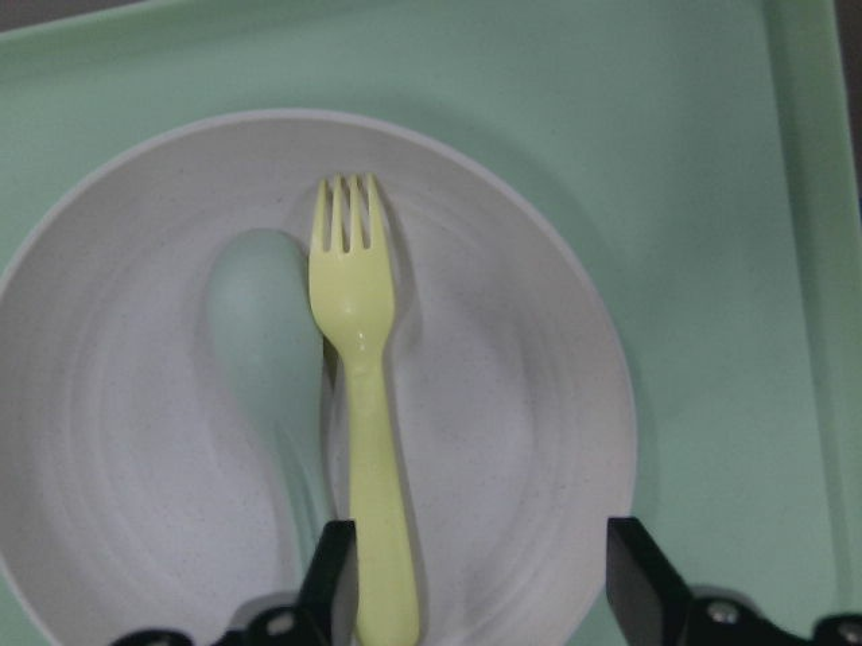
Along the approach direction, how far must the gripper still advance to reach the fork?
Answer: 3.5 centimetres
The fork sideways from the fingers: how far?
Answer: 3.7 centimetres left
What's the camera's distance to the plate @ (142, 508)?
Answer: 21.1 centimetres
